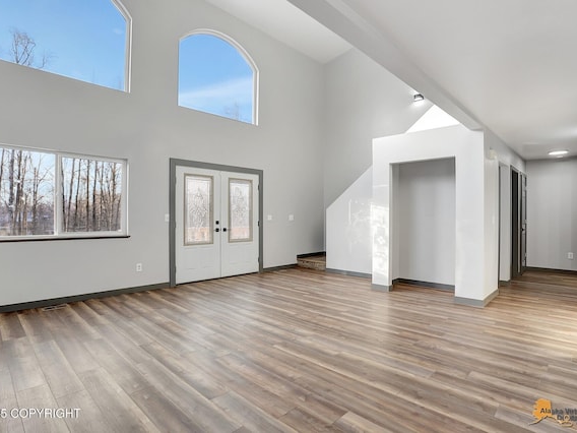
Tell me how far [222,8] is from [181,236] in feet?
14.9

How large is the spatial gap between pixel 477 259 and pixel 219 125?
506 cm

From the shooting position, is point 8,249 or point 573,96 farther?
point 8,249

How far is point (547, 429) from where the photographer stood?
6.18ft

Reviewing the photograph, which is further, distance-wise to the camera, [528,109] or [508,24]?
[528,109]

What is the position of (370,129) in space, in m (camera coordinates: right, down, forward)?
(2.03, -2.15, 8.16)

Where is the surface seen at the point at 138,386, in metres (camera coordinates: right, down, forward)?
(-1.08, 1.22, 2.40)

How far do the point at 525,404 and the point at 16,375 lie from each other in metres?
3.68

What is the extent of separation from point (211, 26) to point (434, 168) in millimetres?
4963

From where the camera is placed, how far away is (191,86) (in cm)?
629

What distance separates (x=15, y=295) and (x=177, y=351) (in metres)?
2.86

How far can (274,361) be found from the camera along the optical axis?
280cm

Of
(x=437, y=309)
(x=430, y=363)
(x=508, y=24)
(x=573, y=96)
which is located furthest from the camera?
(x=437, y=309)

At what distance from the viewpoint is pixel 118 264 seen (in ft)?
17.1

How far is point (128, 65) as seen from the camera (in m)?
5.35

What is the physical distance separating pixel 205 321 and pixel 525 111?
4504 mm

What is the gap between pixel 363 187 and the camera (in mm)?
6582

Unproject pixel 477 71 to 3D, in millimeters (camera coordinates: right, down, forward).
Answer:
(1581, -1207, 2728)

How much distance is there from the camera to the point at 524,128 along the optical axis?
15.2 ft

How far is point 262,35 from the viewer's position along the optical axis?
7.42 m

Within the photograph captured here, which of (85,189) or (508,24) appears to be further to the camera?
(85,189)

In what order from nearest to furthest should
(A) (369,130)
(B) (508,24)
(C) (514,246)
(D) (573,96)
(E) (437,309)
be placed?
(B) (508,24), (D) (573,96), (E) (437,309), (C) (514,246), (A) (369,130)

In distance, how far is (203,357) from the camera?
2907 mm
